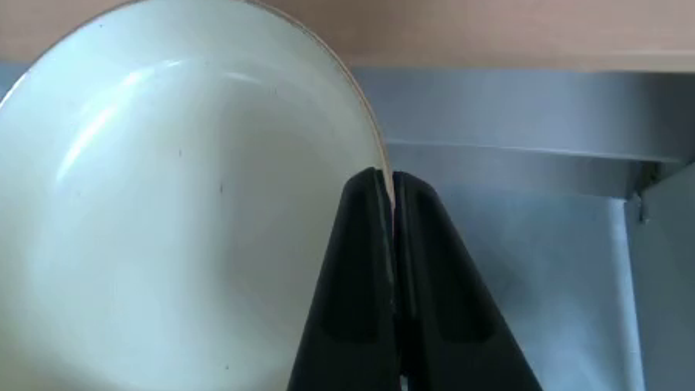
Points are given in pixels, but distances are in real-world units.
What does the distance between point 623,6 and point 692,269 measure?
0.391 meters

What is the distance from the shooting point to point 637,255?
69.7 cm

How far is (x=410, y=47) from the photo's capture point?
8.23 inches

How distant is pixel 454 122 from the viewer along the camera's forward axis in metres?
0.557

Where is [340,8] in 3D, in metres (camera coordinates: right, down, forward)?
(-0.003, -0.081, 0.222)

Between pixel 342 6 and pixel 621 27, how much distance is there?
0.111 m

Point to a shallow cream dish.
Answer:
(152, 234)

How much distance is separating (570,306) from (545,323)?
0.169 ft

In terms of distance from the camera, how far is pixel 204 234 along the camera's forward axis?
0.618 ft

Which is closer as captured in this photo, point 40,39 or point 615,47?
point 615,47

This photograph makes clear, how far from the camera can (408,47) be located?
0.209 metres

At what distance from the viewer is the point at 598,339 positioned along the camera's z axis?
85.8 cm

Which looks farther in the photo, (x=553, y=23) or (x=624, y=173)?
(x=624, y=173)

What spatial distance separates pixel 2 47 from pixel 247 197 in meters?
0.200

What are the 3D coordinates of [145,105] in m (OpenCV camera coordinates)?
(-0.078, -0.035, 0.199)

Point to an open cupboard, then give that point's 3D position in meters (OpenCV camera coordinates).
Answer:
[507,170], at (0.249, -0.039, 0.792)

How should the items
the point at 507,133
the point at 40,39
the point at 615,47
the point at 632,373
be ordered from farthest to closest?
the point at 632,373, the point at 507,133, the point at 40,39, the point at 615,47

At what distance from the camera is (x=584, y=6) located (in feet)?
0.627

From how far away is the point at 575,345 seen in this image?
870mm
